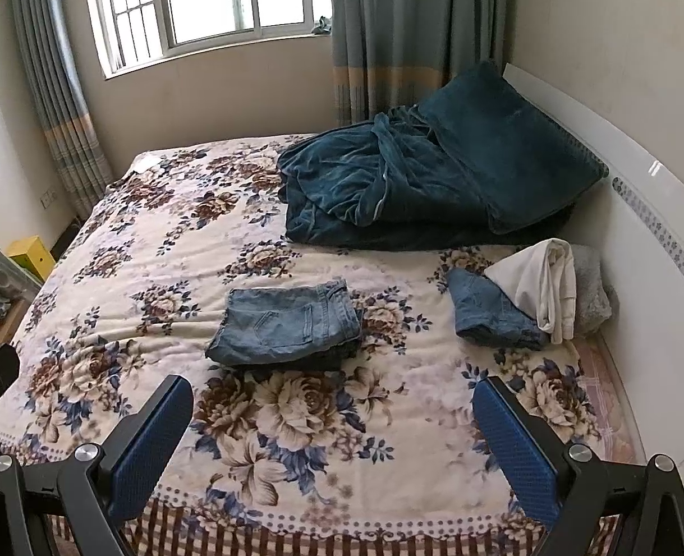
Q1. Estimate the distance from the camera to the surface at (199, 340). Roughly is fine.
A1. Around 90 centimetres.

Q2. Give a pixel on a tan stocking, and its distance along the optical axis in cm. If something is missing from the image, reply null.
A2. null

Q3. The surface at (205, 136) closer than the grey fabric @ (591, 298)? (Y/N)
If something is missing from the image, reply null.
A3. N

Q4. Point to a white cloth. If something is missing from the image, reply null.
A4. (540, 286)

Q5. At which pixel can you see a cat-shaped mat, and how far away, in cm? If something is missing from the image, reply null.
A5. null

